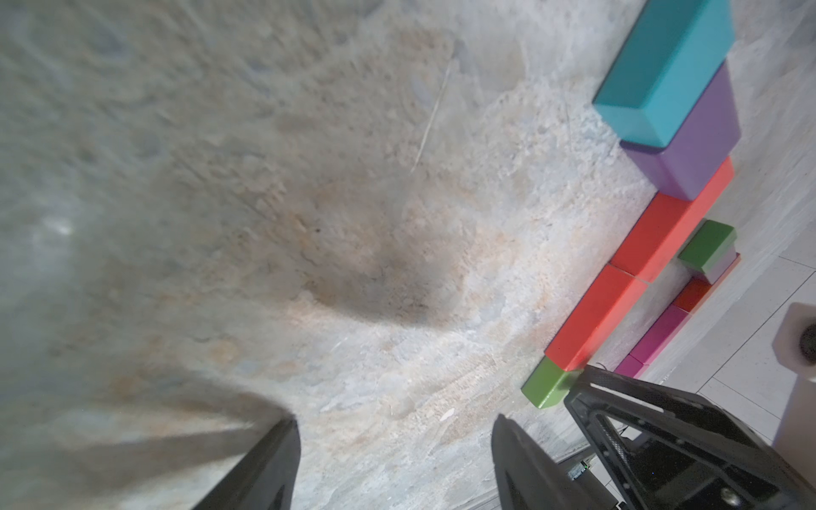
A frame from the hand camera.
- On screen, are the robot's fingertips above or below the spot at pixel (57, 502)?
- The robot's fingertips appear above the spot at pixel (57, 502) in the picture.
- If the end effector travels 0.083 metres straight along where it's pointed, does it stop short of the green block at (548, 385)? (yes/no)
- No
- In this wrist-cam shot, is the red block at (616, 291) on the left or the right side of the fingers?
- Going by the photo, right.
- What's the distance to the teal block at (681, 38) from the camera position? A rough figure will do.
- Depth: 0.07 metres.
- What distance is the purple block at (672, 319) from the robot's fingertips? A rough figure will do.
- I estimate 0.31 metres.
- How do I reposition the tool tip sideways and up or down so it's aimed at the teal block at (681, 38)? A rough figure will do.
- It needs 0.07 metres right and 0.10 metres up.
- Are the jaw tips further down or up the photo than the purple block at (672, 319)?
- The jaw tips are further down in the photo.
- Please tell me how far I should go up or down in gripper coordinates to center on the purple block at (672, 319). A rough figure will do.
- Shift 0.08 metres down.
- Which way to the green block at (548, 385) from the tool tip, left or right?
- I'd say right.
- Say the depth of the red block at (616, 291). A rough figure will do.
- Approximately 0.15 metres.
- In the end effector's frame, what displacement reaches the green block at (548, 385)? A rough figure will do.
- Move the gripper 0.09 metres right, 0.05 metres down and 0.06 metres forward.
